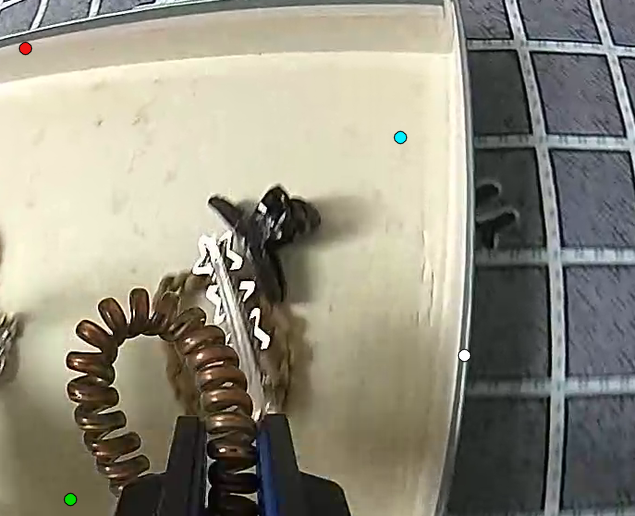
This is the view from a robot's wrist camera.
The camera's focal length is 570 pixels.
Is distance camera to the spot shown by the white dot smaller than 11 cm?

no

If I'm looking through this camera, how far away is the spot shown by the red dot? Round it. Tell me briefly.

Roughly 22 cm from the viewpoint.

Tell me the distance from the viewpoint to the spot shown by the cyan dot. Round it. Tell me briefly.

Roughly 20 cm from the viewpoint.

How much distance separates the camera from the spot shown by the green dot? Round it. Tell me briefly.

I'd estimate 19 cm.

